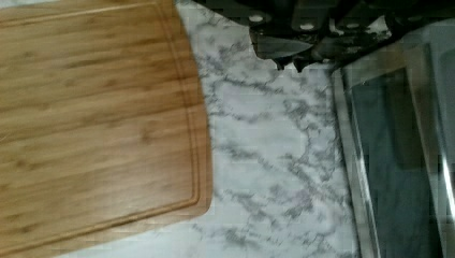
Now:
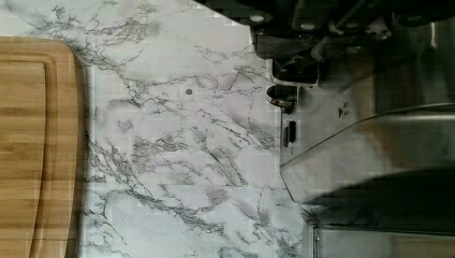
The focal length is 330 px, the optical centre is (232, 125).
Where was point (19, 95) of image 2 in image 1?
[145, 30]
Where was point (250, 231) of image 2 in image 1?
[299, 89]
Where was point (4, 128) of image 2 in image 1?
[144, 52]
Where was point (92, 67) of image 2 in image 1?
[177, 5]
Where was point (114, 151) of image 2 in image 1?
[208, 57]
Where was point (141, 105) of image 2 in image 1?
[216, 26]
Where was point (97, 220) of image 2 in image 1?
[212, 99]
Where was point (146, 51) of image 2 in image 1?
out of view
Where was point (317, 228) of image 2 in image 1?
[344, 69]
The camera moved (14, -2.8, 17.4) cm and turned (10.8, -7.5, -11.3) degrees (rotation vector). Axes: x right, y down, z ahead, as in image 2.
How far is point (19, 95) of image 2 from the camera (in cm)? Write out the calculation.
Same point in image 1: (145, 30)
Lens distortion: small
With the camera's turn undone = (145, 30) rotated by (-10.8, 7.5, 11.3) degrees = (205, 86)
Parallax in x = 205 - 19 = 186 px
Pixels from centre = 205 - 232 = -27 px
Depth = (focal length * move right - pixels from centre * move ahead) / parallax = (330 * 14 - (-27) * 17.4) / 186 = (4620 - (-469.8)) / 186 = 5089.8 / 186 = 27.4 cm
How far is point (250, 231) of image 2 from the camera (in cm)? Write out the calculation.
Same point in image 1: (299, 89)
Lens distortion: small
With the camera's turn undone = (299, 89) rotated by (-10.8, 7.5, 11.3) degrees = (345, 170)
Parallax in x = 345 - 250 = 95 px
Pixels from centre = 345 - 232 = 113 px
Depth = (focal length * move right - pixels from centre * move ahead) / parallax = (330 * 14 - 113 * 17.4) / 95 = (4620 - 1966.2) / 95 = 2653.8 / 95 = 27.9 cm
